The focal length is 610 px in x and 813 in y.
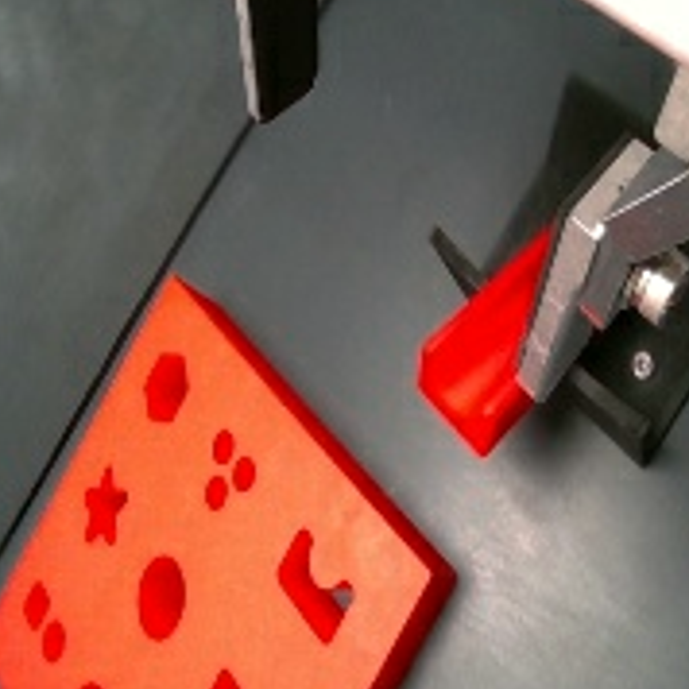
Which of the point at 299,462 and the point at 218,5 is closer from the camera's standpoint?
the point at 299,462

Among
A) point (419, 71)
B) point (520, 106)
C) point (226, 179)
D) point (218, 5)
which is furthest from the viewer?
point (226, 179)

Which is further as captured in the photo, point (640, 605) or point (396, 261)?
point (396, 261)

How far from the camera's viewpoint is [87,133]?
442mm

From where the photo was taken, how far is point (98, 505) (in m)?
0.404

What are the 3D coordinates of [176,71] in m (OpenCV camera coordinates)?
(-0.124, -0.151, 0.444)

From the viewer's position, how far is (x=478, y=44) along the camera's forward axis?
0.395 metres

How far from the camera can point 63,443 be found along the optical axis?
0.494 metres

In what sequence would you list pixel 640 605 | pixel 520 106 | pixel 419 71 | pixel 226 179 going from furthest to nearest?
pixel 226 179 → pixel 419 71 → pixel 520 106 → pixel 640 605

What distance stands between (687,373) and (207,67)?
1.156 ft

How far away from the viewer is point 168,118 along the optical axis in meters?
0.451

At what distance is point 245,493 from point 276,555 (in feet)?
0.111

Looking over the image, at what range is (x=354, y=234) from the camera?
40.9cm

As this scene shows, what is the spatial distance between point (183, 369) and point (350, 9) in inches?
9.19

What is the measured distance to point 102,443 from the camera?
40.3 cm

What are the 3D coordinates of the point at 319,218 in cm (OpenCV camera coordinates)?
(-1.7, -6.6, 42.4)

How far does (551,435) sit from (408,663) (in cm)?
12.2

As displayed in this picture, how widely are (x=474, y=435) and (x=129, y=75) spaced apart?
0.335 metres

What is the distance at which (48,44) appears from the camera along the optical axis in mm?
425

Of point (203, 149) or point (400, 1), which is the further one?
point (203, 149)

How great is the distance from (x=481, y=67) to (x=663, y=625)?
0.266 m

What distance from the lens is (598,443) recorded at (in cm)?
31.5

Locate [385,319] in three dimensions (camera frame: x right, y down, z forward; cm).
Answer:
(2.6, -1.2, 38.6)
